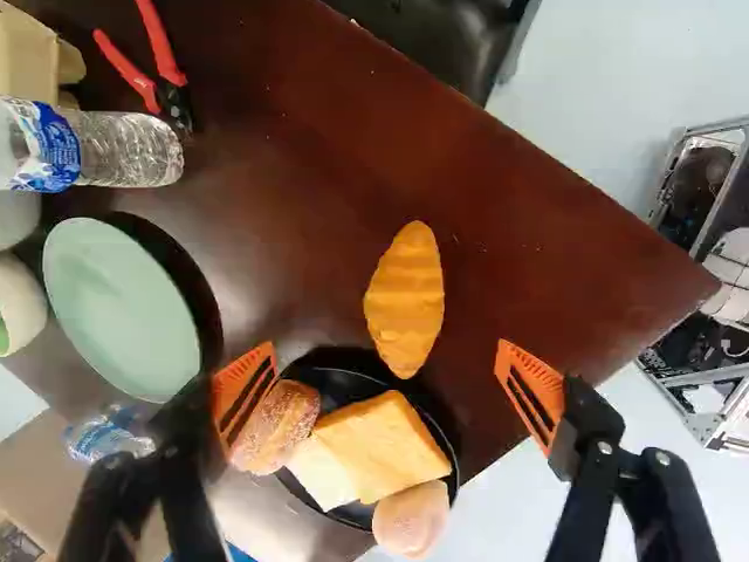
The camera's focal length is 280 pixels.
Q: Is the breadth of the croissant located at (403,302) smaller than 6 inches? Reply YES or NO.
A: YES
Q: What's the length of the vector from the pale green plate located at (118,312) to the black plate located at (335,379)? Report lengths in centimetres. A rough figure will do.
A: Looks like 31 centimetres.
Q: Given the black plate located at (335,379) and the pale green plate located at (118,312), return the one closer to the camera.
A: The black plate is closer.
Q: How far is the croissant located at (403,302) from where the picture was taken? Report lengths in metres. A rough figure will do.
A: Around 0.22 metres.
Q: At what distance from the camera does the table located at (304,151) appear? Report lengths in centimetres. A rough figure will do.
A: That's 23 centimetres.
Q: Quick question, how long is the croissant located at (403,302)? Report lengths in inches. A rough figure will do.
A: I'd guess 5 inches.
